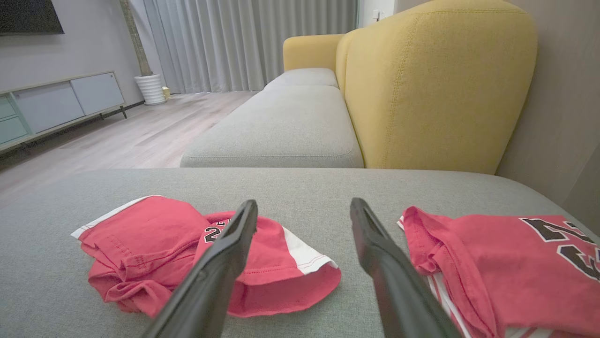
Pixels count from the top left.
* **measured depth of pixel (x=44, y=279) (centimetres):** 27.1
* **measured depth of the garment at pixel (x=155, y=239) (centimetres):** 24.1
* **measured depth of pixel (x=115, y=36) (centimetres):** 278.3
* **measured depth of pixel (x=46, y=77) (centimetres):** 207.1
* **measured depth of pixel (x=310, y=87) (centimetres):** 140.5
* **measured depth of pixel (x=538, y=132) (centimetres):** 46.9
